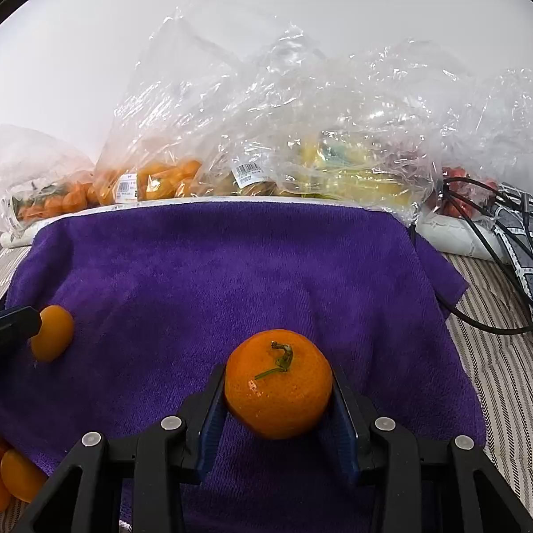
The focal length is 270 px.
* **the mandarin at (278,384) - width:** 43 mm
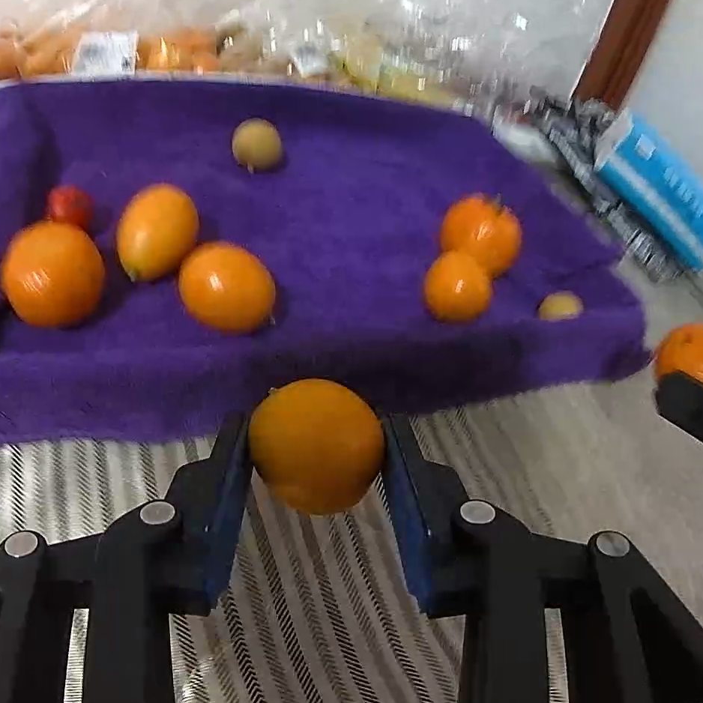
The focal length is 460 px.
* **the smooth orange at (315,444) - width:** 34 mm
